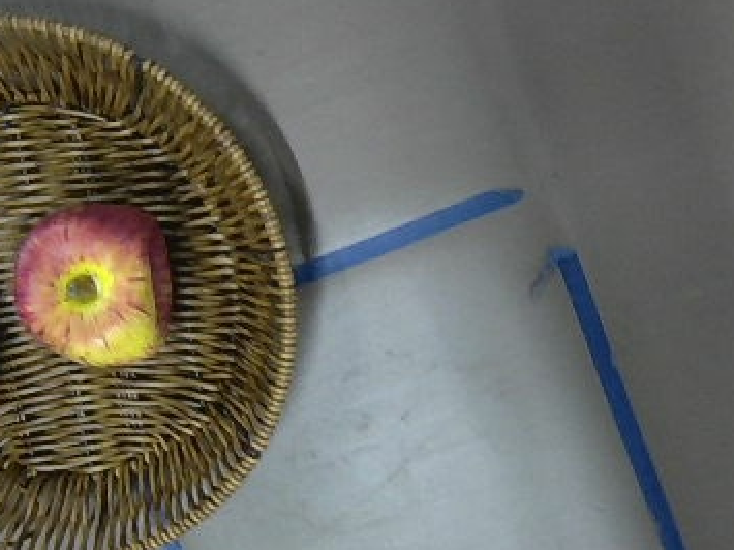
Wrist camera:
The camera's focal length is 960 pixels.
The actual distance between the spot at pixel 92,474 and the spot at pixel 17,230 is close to 0.13 metres.
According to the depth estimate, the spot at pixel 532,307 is 0.45 metres from the camera.
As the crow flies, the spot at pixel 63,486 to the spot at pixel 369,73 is 0.25 metres.
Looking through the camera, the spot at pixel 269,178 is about 0.45 metres away.
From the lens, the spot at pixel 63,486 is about 0.48 metres away.
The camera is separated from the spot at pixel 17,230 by 0.46 metres.
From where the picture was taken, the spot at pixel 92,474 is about 0.48 metres away.
